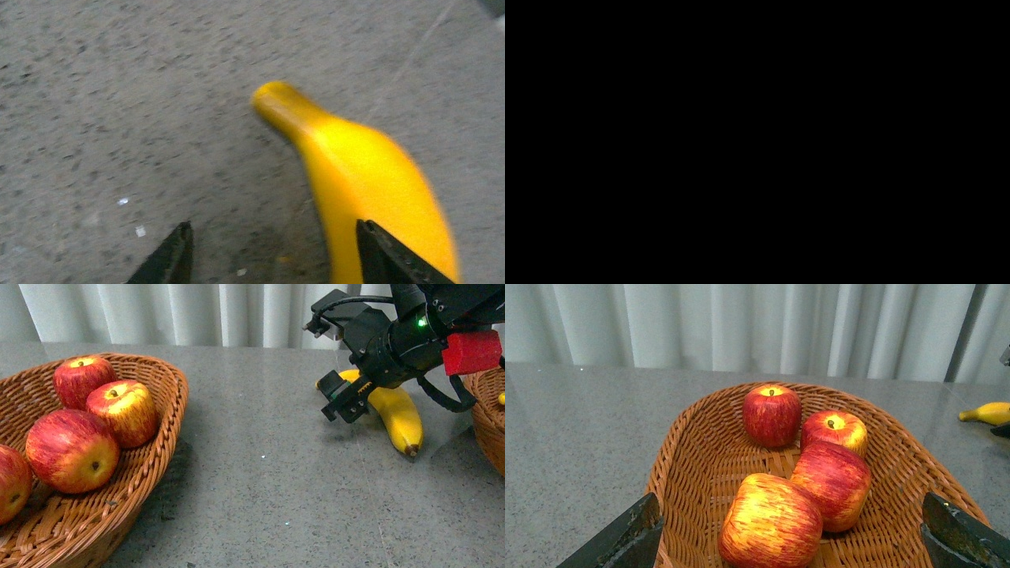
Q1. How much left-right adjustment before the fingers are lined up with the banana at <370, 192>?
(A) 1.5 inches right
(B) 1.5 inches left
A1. A

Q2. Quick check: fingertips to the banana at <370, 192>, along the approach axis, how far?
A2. 0.6 inches

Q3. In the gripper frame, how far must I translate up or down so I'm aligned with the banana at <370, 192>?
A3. 0.1 inches up

